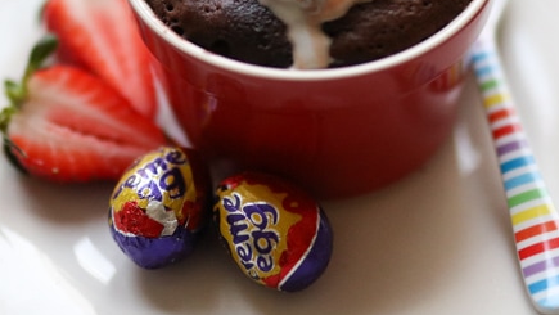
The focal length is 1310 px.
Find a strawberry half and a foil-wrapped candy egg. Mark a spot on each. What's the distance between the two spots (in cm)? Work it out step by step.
Strawberry half: pixel (71, 124), depth ≈ 33.4 cm
Foil-wrapped candy egg: pixel (161, 207), depth ≈ 30.3 cm
Difference in the image plane ≈ 3.2 cm
Depth difference = 33.4 - 30.3 = 3.1 cm
Straight-line distance = sqrt(difference in the image plane^2 + depth difference^2) = sqrt(3.2^2 + 3.1^2) = 4.5 cm
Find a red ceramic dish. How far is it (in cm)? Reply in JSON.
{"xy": [318, 103], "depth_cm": 30.2}
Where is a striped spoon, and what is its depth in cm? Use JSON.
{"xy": [527, 183], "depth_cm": 32.2}
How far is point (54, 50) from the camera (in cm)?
35.8
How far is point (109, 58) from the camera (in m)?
0.35
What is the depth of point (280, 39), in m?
0.30
